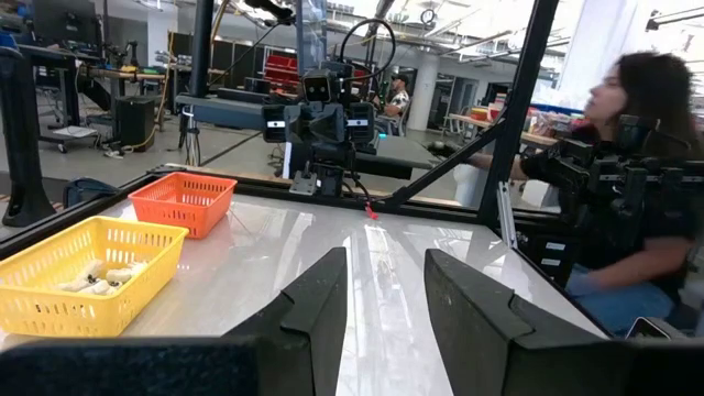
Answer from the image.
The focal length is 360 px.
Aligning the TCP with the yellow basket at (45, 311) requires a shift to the left.
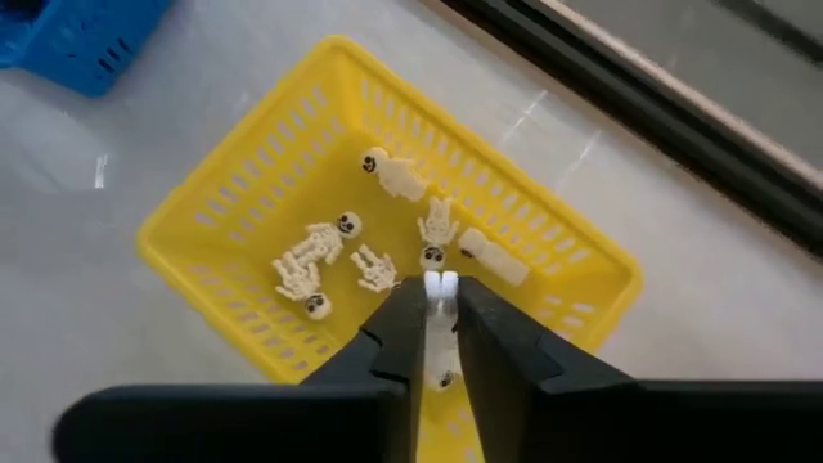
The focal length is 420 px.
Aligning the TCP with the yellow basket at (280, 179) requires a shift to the left.
